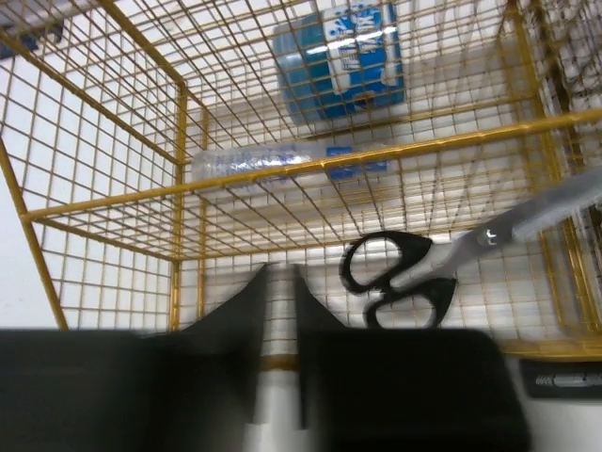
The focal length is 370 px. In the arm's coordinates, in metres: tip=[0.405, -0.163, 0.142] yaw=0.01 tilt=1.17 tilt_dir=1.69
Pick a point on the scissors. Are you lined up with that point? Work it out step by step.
Scissors: at (578, 192)
Spot straight below the gripper: (333, 299)
Error right in the picture ≈ 0.112 m
Error up in the picture ≈ 0.025 m
Picture right, in the arm's axes = (cos(yaw), sin(yaw)) = (cos(0.01), sin(0.01)) = (1.000, 0.010)
Picture up, in the arm's axes = (-sin(yaw), cos(yaw)) = (-0.010, 1.000)
Move = error right × picture right + error up × picture up = 0.112 × (1.000, 0.010) + 0.025 × (-0.010, 1.000) = (0.112, 0.026) m
New position = tip + move = (0.405, -0.163) + (0.112, 0.026) = (0.517, -0.137) m
Length of the move = √(0.112² + 0.026²) = 0.115 m
Lined up (within 0.02 m)? 0.115 ≥ 0.02, so no
